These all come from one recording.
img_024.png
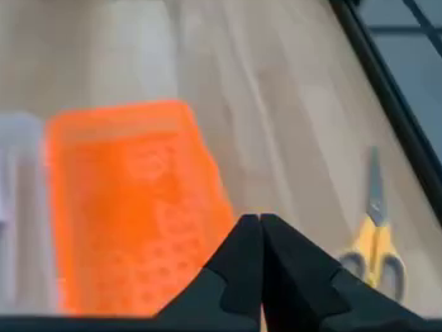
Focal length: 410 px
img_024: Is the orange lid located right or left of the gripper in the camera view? left
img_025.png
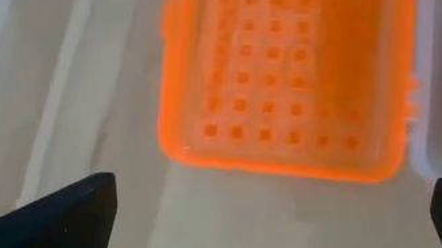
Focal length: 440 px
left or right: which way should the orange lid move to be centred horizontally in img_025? left
